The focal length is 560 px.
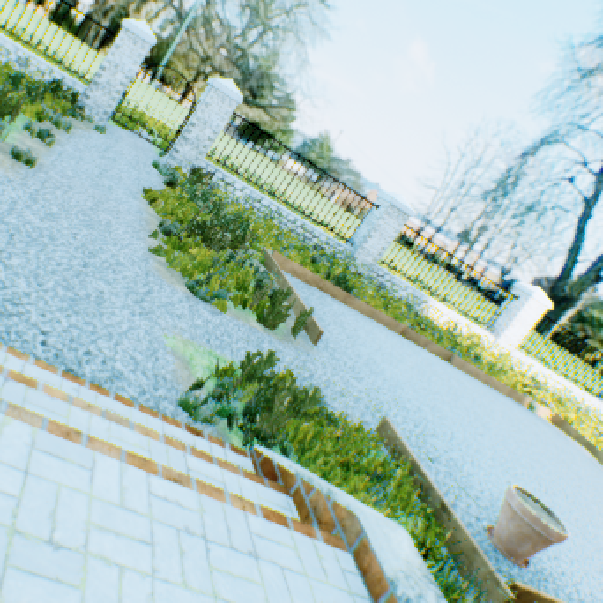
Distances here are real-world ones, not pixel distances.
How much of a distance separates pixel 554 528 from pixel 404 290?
1194 centimetres

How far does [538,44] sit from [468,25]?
7719mm

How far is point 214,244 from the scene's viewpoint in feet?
25.0

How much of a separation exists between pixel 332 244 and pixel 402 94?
2274 inches

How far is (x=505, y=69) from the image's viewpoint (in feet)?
211

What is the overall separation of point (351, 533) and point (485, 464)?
467cm

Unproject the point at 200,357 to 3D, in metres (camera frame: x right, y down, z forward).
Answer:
(-0.90, 0.46, 4.94)

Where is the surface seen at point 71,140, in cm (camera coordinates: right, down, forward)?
(-398, -278, 901)

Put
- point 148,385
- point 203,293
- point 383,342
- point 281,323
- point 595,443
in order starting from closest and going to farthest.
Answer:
1. point 148,385
2. point 203,293
3. point 281,323
4. point 383,342
5. point 595,443

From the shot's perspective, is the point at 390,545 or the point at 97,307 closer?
the point at 390,545

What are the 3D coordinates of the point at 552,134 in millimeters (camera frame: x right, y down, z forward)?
(27901, -19246, 65963)

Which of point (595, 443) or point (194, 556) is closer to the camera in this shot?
point (194, 556)

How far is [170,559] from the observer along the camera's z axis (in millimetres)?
1907

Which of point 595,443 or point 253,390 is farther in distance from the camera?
point 595,443

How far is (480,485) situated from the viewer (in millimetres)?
6194

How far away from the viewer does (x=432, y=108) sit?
221 ft

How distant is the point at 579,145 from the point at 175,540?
241ft

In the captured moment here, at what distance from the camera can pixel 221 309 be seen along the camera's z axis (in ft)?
20.7

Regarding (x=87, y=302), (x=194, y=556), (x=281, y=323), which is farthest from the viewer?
(x=281, y=323)

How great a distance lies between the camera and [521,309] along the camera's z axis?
17.9 metres

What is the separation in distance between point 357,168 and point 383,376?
6502cm

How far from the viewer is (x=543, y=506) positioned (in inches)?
205

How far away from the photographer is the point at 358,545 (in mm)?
2637
